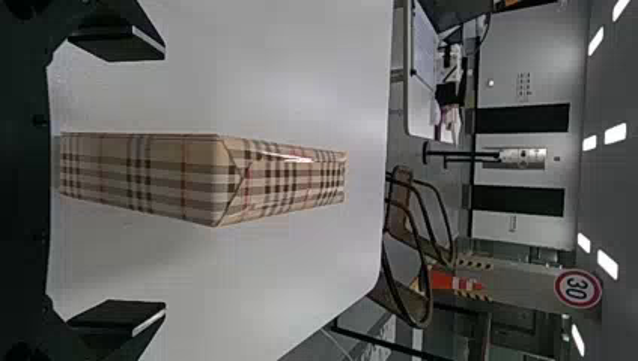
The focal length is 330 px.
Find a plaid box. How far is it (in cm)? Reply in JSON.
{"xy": [214, 181], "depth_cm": 10.5}
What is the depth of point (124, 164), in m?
0.126
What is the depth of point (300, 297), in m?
0.359
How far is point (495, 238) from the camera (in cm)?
903.1
